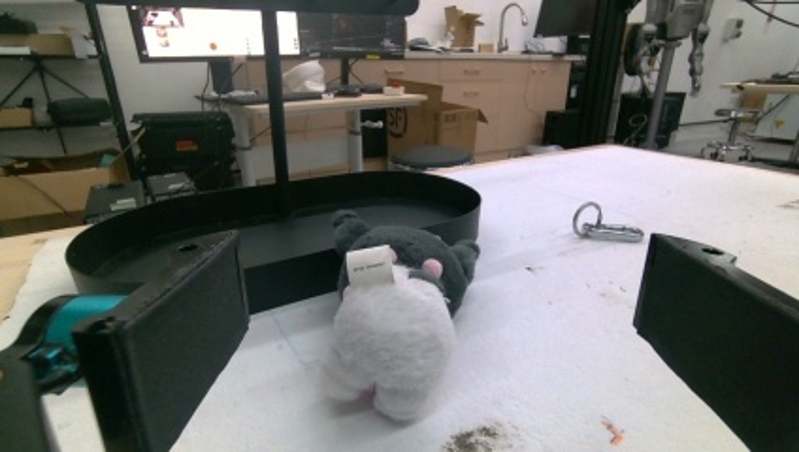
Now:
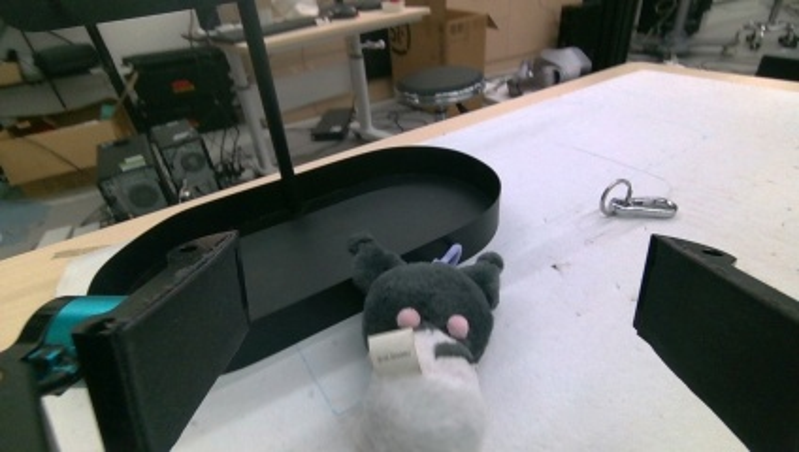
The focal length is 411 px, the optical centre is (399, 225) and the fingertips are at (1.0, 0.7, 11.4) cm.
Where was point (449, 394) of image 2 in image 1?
[419, 303]
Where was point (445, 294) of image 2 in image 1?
[422, 246]
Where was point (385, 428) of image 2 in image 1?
[354, 332]
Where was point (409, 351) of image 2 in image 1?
[385, 263]
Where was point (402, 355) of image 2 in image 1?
[377, 265]
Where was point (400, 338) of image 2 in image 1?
[377, 252]
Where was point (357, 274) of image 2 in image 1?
[339, 238]
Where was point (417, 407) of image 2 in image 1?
[388, 310]
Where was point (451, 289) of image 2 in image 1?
[428, 244]
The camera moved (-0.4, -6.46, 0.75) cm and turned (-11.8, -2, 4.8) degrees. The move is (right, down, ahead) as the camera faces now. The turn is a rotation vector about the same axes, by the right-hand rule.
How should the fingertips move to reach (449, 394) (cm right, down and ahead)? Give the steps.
Match in image 1: (419, 303)
Lens distortion: small
Without the rotation = (419, 303) rotated by (11.8, 2, -4.8) degrees = (436, 215)
Disparity in y = 215 - 394 = -179 px
Pixels from centre = 215 - 225 = -10 px
Depth = (focal length · move down - pixels from centre · move ahead) / disparity = (411 · (-6.46) - (-10) · 0.75) / (-179) = (-2655.06 - (-7.5)) / (-179) = -2647.56 / (-179) = 14.8 cm
Right of the camera = (x - centre x) · depth / focal length = (449 - 399) · 14.8 / 411 = 1.8 cm
Down from the camera = (y - centre y) · depth / focal length = (394 - 225) · 14.8 / 411 = 6.1 cm
Offset = (right, down, depth) - fingertips = (1.8, 6.1, 14.8) - (1.0, 0.7, 11.4) = (0.8, 5.4, 3.4) cm
Would the fingertips close on that exact spot? no
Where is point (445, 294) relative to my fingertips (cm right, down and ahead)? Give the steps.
Match in image 1: (422, 246)
Lens distortion: small
Without the rotation = (422, 246) rotated by (11.8, 2, -4.8) degrees = (435, 158)
Disparity in y = 158 - 294 = -136 px
Pixels from centre = 158 - 225 = -67 px
Depth = (focal length · move down - pixels from centre · move ahead) / disparity = (411 · (-6.46) - (-67) · 0.75) / (-136) = (-2655.06 - (-50.25)) / (-136) = -2604.81 / (-136) = 19.2 cm
Right of the camera = (x - centre x) · depth / focal length = (445 - 399) · 19.2 / 411 = 2.1 cm
Down from the camera = (y - centre y) · depth / focal length = (294 - 225) · 19.2 / 411 = 3.2 cm
Offset = (right, down, depth) - fingertips = (2.1, 3.2, 19.2) - (1.0, 0.7, 11.4) = (1.1, 2.5, 7.8) cm
Would the fingertips close on that exact spot? no
